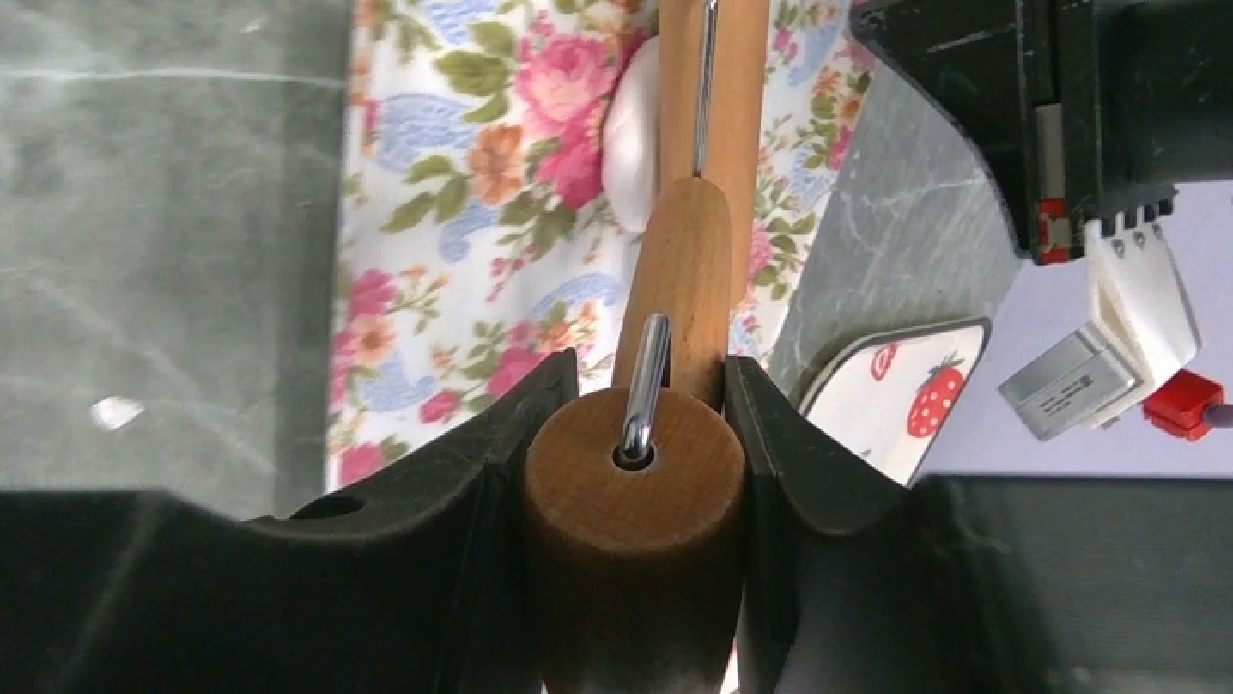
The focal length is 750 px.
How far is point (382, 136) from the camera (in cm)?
19.5
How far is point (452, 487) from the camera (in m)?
0.081
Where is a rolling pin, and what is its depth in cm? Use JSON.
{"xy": [737, 74], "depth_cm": 20.8}
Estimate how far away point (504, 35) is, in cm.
20.4
